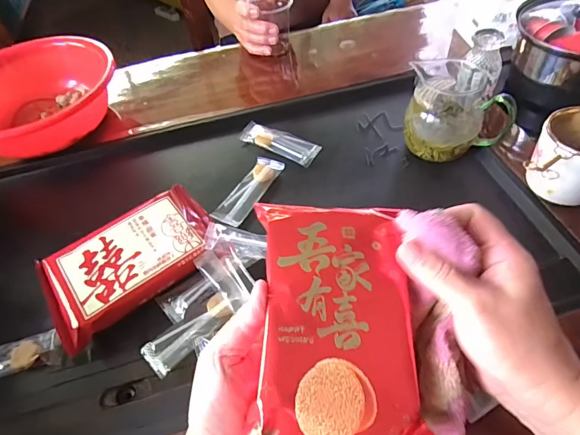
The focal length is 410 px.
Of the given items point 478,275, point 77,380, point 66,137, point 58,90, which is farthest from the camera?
point 58,90

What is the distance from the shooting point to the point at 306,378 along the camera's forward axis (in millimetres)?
237

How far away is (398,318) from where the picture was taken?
0.257m

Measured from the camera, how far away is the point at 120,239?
42.0cm

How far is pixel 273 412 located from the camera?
230 millimetres

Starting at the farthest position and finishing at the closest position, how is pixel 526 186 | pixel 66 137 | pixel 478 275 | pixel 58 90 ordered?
pixel 58 90
pixel 66 137
pixel 526 186
pixel 478 275

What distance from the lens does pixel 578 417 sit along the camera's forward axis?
8.72 inches

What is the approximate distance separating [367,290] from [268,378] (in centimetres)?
8.1

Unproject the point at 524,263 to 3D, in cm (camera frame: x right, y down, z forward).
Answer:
(14.4, 2.8, 25.0)

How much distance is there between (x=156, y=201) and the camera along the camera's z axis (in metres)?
0.451

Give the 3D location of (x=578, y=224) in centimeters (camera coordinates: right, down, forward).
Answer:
(29.1, 0.7, 41.1)

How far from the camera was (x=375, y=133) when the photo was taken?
1.798ft

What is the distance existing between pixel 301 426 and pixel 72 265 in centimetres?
29.2

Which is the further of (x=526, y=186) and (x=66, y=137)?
(x=66, y=137)

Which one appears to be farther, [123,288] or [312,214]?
[123,288]

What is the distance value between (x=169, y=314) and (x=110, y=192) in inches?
9.72

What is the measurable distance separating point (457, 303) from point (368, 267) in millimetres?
57

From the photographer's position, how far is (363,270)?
0.871 feet

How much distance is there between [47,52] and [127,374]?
47.4cm

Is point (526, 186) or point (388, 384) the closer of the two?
point (388, 384)

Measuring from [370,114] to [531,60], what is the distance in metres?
0.211

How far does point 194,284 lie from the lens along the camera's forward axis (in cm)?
40.6

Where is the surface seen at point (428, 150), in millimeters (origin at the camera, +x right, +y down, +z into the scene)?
(165, -80, 485)
